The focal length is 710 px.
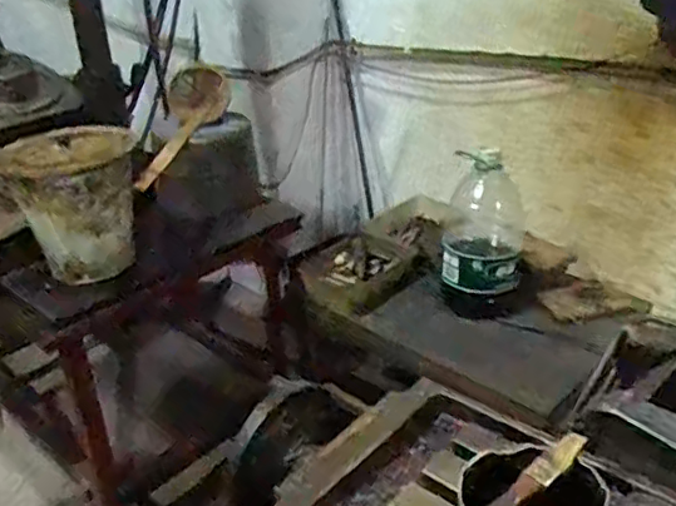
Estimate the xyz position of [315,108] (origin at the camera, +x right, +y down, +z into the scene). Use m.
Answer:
(-0.069, -0.442, 2.178)

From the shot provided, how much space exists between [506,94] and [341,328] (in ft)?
2.435

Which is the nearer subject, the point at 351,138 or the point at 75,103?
the point at 75,103

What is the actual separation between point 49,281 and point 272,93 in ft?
3.079

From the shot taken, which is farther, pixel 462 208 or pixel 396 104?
pixel 396 104

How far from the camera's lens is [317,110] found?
2187mm

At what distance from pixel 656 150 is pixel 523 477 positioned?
1288 mm

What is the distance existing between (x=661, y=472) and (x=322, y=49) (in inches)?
68.12

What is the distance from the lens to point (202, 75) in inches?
66.76

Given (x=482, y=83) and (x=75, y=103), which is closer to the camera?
(x=75, y=103)

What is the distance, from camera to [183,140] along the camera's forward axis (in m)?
1.555

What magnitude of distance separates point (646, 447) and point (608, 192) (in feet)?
3.822

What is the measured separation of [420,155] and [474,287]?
24.38 inches

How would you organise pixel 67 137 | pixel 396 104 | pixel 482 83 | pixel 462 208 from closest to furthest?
pixel 67 137
pixel 462 208
pixel 482 83
pixel 396 104

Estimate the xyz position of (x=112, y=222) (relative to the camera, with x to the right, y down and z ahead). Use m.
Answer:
(-0.428, -0.058, 1.347)

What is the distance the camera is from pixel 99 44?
1.764 m

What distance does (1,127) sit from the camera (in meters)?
1.418

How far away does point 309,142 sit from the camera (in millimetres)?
2210

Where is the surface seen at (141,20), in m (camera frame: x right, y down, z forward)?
(-0.498, -0.588, 1.799)

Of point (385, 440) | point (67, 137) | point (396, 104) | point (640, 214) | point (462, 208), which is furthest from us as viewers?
point (396, 104)

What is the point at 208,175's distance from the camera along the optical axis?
1.506m

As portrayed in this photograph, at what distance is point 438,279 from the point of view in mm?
1614

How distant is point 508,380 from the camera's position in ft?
4.649
